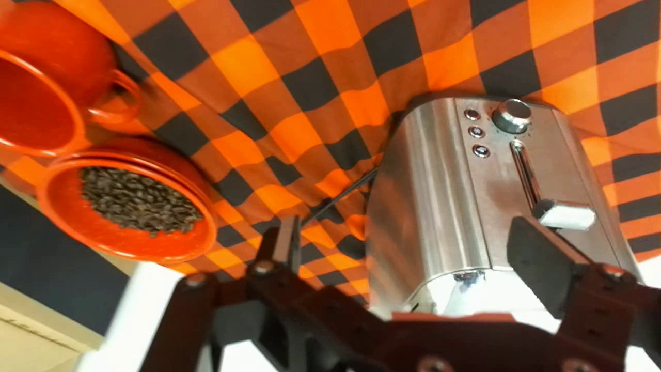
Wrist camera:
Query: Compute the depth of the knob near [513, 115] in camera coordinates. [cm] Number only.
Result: 26.4
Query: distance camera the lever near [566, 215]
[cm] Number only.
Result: 21.7
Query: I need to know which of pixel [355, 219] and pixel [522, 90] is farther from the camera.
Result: pixel [355, 219]
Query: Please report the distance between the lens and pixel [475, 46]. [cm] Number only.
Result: 28.1
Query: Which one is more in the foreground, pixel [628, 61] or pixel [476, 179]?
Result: pixel [476, 179]
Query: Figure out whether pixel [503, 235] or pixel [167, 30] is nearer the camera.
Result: pixel [503, 235]
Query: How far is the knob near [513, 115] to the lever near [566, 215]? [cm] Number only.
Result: 8.1
